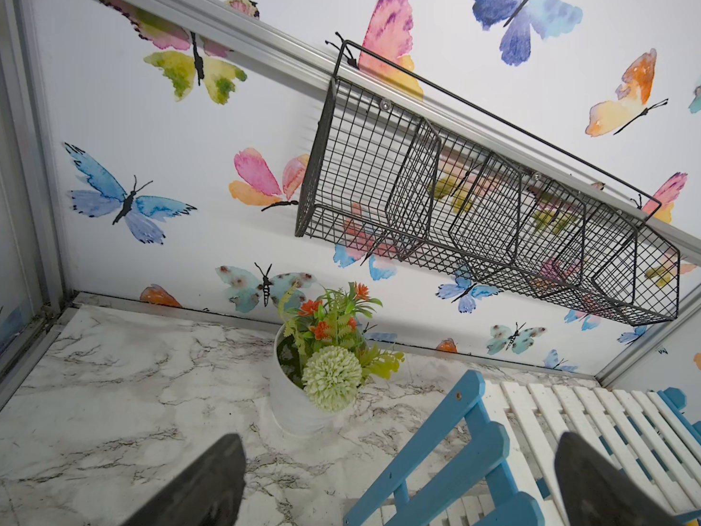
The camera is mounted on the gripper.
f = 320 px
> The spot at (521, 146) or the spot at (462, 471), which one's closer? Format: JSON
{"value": "spot at (462, 471)"}
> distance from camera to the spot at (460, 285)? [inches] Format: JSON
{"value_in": 23.3}
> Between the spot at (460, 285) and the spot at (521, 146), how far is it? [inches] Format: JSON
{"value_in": 10.1}
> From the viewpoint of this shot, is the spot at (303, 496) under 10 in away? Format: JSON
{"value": false}
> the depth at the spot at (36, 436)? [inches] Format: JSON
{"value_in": 15.0}
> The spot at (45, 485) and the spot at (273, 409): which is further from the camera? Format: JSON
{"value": "spot at (273, 409)"}
